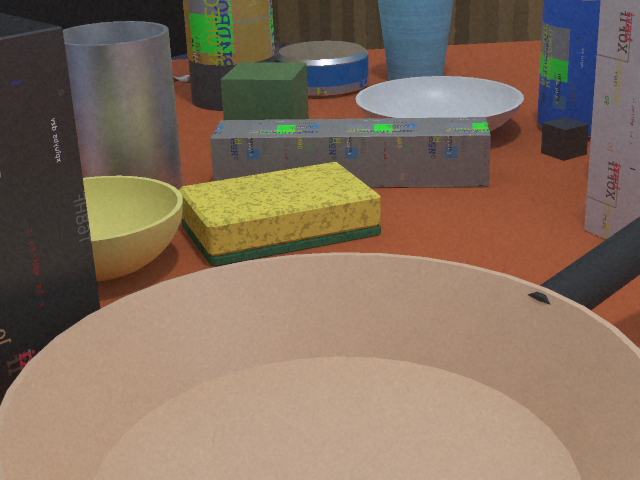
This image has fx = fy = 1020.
Comparing how far the sponge @ (278, 212) and the box @ (360, 149) are from the camera, the farther is the box.
Measured from the camera, the farther of the mug @ (124, 100) and the cube @ (265, 91) is the cube.
Looking through the camera, the spot at pixel (615, 423) is about 0.378 m away.
As far as I can tell, the spot at pixel (349, 221) is 0.602 m from the camera.
